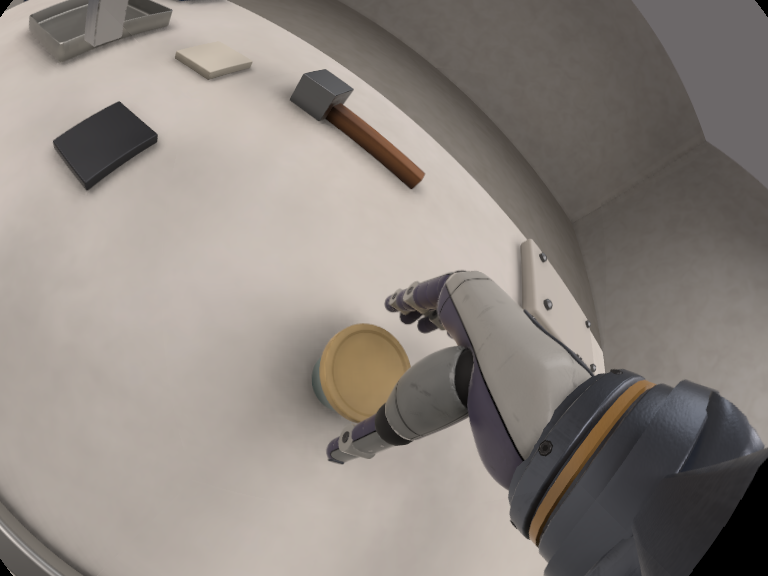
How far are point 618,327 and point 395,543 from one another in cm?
588.1

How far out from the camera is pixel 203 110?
0.238 m

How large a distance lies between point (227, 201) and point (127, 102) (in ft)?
0.672

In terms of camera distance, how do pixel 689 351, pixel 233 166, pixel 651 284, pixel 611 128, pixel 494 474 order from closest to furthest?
pixel 494 474, pixel 233 166, pixel 689 351, pixel 651 284, pixel 611 128

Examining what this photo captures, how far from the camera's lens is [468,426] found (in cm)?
28.9

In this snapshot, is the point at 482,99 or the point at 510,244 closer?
the point at 510,244

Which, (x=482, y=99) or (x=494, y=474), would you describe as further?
(x=482, y=99)

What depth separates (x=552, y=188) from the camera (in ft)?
21.021

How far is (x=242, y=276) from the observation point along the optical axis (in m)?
0.210

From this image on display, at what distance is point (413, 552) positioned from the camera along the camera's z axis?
0.185 m

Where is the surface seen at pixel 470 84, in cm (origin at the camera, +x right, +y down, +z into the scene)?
(205.6, -483.8, 530.6)

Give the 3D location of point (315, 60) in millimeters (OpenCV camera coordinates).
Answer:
(-138, -459, 430)

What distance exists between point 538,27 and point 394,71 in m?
4.165

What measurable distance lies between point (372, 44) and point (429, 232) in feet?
16.448

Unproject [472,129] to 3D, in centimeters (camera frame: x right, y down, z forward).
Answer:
(147.8, -264.6, 406.3)

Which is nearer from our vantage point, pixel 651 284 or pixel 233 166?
pixel 233 166

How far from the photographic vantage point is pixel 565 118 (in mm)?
4970

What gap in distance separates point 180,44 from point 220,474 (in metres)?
0.566

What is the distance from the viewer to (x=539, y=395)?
0.210 ft

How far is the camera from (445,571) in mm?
188

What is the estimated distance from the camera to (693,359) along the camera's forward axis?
2360 mm

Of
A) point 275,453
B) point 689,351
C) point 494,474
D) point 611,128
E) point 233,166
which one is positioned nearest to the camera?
point 494,474

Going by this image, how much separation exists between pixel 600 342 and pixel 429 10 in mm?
7958
